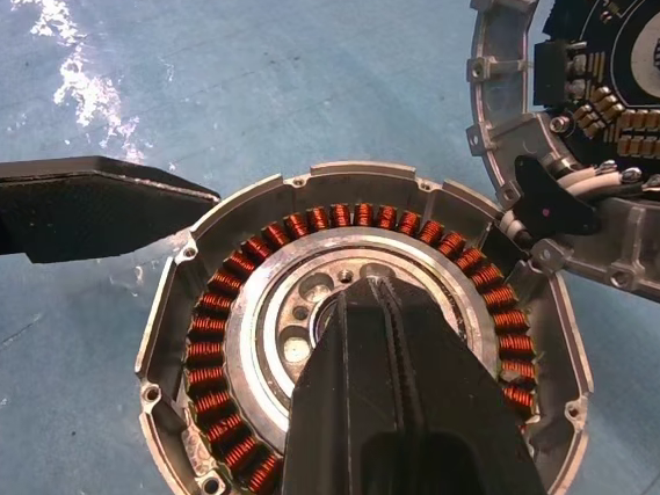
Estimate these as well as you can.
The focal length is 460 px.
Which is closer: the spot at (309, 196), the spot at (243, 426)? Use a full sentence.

Of the spot at (243, 426) and the spot at (309, 196), the one nearer the lens is the spot at (243, 426).

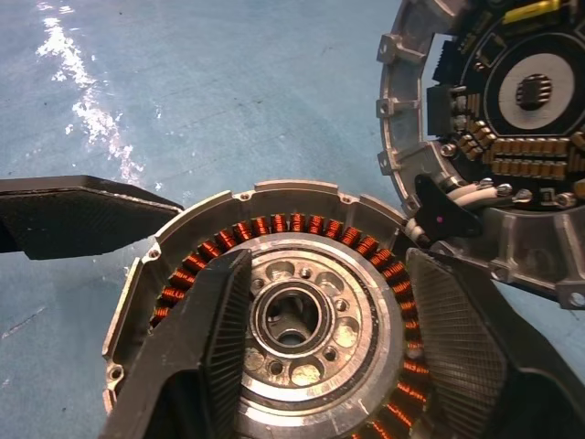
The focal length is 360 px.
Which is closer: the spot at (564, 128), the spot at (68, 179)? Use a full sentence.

Of the spot at (68, 179) and the spot at (564, 128), the one nearer the lens is the spot at (564, 128).

